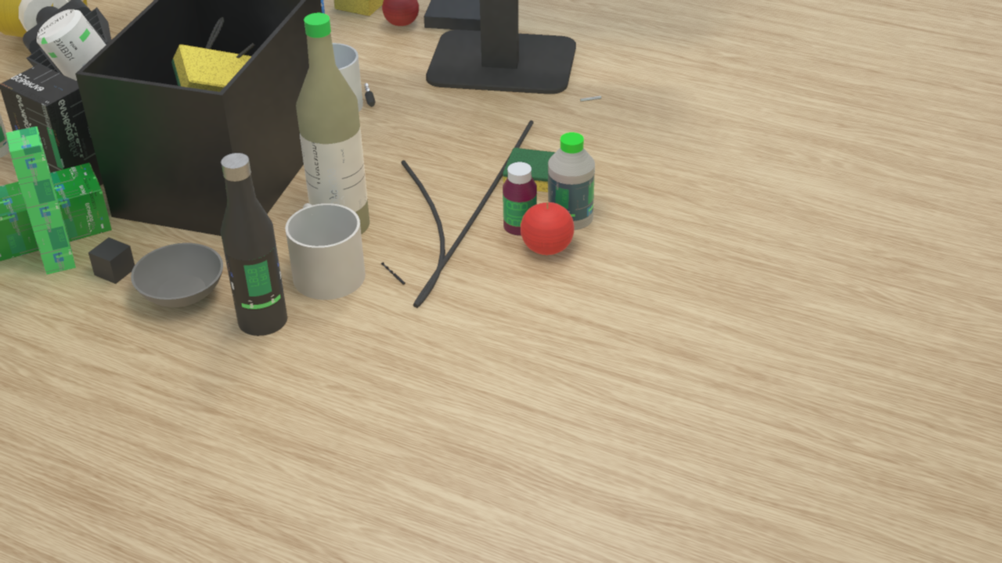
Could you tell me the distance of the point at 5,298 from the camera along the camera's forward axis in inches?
64.48

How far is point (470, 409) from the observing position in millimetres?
1470

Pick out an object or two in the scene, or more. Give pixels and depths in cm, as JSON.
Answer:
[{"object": "monitor", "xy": [502, 55], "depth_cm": 202.4}, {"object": "plug", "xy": [369, 96], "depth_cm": 197.3}]

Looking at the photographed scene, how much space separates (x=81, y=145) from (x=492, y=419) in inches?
28.35

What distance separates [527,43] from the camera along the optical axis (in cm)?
209.7

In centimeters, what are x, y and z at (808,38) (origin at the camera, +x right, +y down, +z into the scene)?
(49.2, -39.0, 211.2)

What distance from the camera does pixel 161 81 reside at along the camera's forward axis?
5.981ft

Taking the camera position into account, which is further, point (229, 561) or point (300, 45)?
point (300, 45)

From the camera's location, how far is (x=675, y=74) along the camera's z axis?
79.99 inches

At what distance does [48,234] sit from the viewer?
1639 mm

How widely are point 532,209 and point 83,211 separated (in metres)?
0.583

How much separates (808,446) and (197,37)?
105.1 cm

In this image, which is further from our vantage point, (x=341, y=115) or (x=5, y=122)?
(x=5, y=122)

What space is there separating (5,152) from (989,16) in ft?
5.098

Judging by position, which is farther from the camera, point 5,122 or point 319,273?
point 5,122

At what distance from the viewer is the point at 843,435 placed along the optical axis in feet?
4.684

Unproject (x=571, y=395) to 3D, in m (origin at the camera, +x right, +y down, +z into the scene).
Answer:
(0.080, 0.128, 1.485)

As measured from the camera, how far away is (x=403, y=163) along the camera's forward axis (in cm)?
184.3
